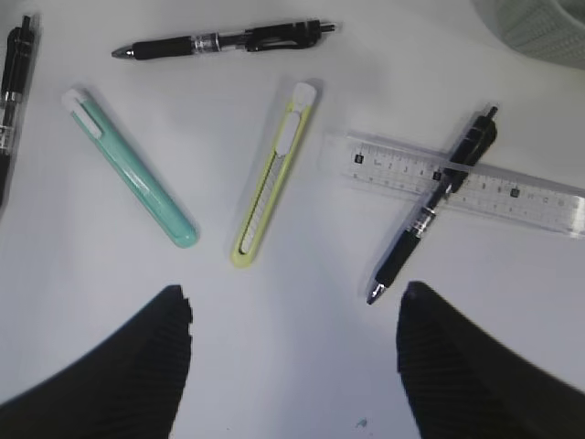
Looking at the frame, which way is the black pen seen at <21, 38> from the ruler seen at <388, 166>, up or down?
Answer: up
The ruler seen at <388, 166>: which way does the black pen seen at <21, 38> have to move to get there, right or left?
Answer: right
